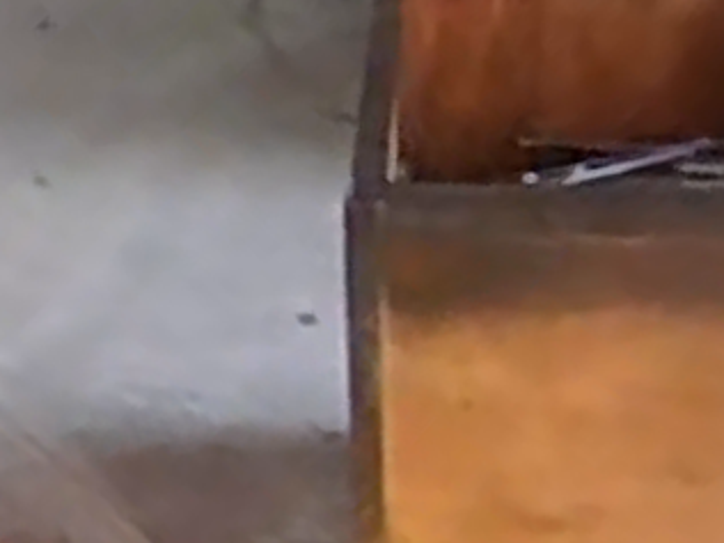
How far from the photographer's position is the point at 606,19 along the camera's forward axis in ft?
5.32

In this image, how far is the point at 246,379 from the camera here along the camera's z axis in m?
2.11

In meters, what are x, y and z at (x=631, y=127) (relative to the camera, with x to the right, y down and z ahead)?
(0.291, -0.156, 1.723)

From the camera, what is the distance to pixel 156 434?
6.071ft

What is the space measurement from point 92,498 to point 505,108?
638 mm

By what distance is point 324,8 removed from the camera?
289.7 cm

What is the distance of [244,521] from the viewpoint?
1772 millimetres

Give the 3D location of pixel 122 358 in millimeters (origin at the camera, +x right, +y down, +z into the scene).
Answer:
(-321, 116, 2114)

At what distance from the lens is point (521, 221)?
1.08m

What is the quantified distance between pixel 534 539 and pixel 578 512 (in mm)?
44

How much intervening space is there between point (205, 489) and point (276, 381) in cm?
31.7

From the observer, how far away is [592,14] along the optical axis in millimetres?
1611

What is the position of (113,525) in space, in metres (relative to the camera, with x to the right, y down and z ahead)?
(-0.279, 0.285, 1.769)

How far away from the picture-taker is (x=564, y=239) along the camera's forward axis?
1082 millimetres

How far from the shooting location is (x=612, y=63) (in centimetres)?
166.2

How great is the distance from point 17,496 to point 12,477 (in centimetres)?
3.3
